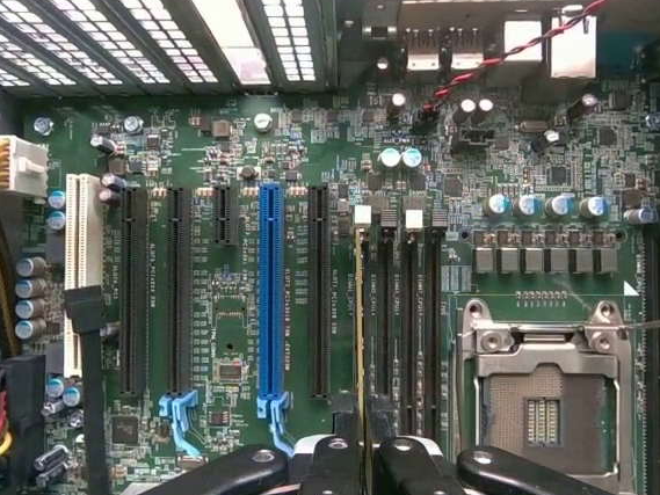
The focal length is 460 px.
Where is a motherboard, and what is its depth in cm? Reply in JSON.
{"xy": [294, 254], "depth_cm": 20.1}
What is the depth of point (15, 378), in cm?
18.4
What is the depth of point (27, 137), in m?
0.206
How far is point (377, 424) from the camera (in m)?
0.132
